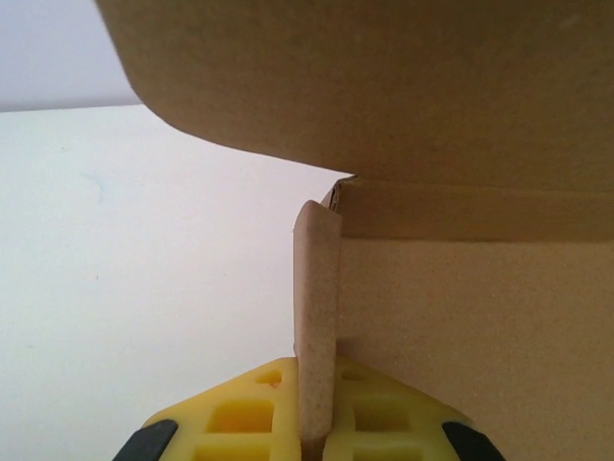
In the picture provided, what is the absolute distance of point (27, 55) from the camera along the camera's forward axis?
0.451m

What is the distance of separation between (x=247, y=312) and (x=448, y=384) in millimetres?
193

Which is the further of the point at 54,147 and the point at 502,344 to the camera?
the point at 54,147

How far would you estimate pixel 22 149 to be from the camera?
1.435 ft

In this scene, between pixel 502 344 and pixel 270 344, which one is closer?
pixel 502 344

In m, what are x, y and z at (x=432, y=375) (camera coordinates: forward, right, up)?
(0.129, 0.041, -0.048)

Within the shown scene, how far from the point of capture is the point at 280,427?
0.062 metres

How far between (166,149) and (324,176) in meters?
0.173

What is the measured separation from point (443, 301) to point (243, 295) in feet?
0.662

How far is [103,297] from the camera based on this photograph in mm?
316

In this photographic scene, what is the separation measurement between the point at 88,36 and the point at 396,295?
46.5 centimetres

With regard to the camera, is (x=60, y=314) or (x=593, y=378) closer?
(x=593, y=378)

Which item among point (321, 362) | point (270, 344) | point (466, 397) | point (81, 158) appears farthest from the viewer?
point (81, 158)

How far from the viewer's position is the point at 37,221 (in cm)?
37.1

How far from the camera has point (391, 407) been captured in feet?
0.226

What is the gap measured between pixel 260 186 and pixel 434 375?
0.906 feet

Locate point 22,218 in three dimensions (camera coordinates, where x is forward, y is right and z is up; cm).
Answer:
(37.5, -27.1, 1.2)

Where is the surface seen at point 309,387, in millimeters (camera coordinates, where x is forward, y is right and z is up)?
(63, 0, -25)

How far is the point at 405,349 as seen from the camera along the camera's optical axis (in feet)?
0.422

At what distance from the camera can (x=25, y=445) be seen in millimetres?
254

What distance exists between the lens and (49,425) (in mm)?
260

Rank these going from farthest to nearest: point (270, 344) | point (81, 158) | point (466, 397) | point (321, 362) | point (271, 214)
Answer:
point (81, 158)
point (271, 214)
point (270, 344)
point (466, 397)
point (321, 362)

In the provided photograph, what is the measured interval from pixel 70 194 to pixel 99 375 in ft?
0.653
